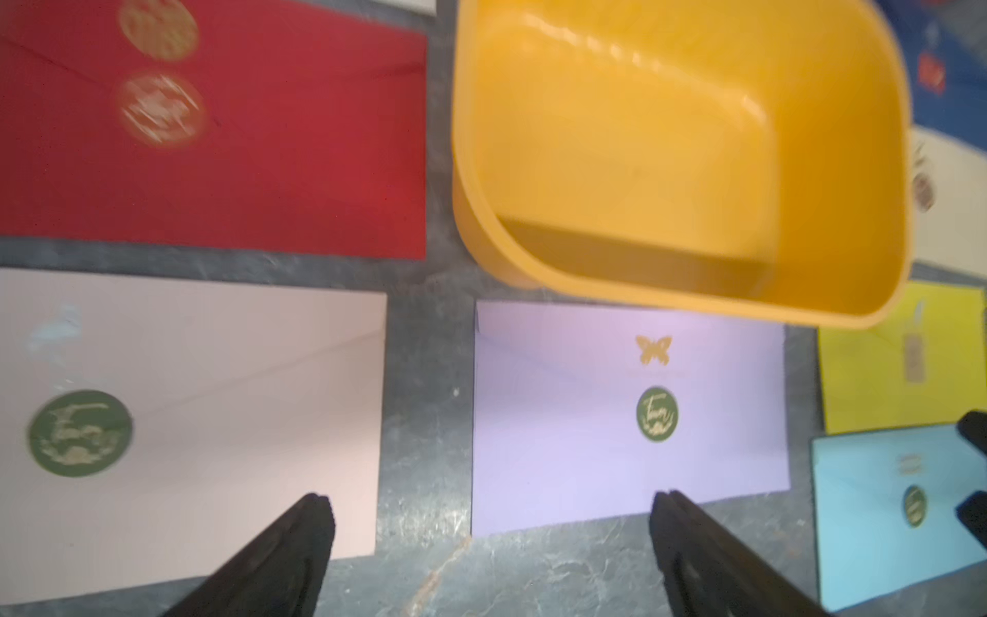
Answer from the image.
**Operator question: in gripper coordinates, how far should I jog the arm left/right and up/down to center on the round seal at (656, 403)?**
Right: 99 mm / down: 51 mm.

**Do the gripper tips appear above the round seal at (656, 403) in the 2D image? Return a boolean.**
False.

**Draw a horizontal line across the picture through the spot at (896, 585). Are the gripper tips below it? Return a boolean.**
False.

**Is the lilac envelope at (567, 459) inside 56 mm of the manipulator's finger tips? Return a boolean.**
False

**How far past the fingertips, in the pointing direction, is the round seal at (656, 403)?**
98 mm.

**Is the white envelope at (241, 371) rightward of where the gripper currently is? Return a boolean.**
False

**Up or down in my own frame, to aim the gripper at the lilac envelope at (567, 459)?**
Down.

